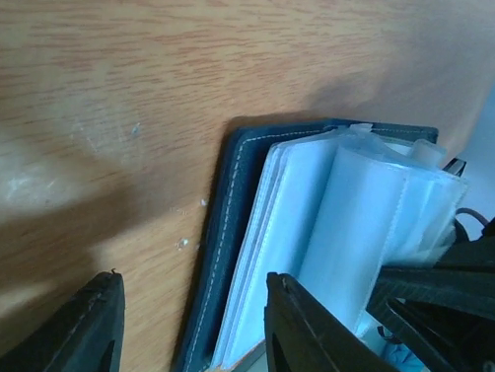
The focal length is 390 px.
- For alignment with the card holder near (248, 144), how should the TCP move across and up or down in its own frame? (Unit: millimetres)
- Move the gripper 16 mm to the right and 25 mm up.
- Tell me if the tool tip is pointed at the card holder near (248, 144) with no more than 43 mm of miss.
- yep
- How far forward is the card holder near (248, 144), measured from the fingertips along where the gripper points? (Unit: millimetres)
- Close to 35 mm.
